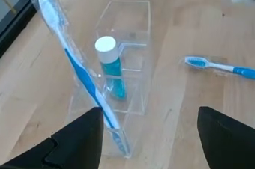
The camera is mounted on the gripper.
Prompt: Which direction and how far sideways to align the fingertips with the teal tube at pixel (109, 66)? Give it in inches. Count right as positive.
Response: -1.2

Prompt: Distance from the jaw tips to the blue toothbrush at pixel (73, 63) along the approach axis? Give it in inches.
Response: 5.2

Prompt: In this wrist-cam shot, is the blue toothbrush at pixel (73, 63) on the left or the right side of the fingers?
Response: left

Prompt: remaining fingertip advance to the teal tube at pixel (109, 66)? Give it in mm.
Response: 158

